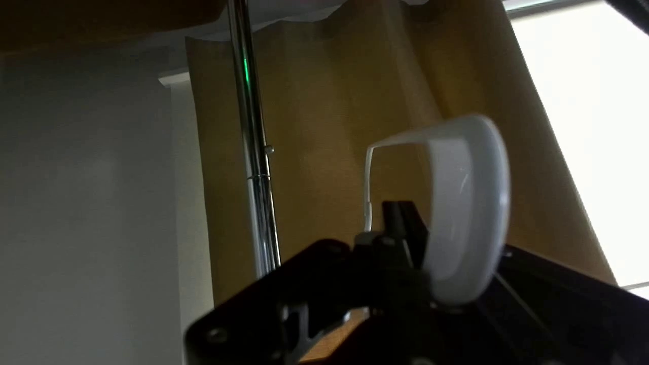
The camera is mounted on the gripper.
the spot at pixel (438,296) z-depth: 11.3 cm
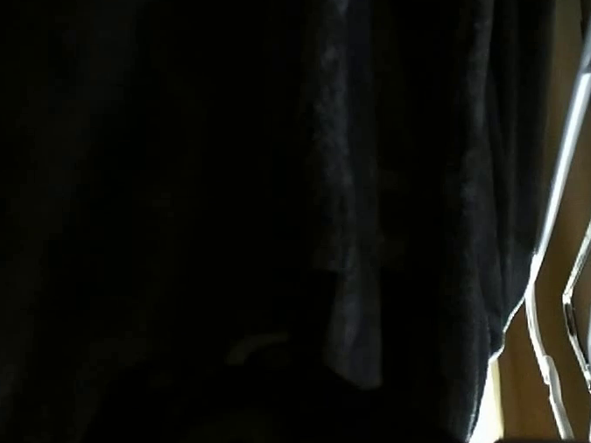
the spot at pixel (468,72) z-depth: 26.4 cm
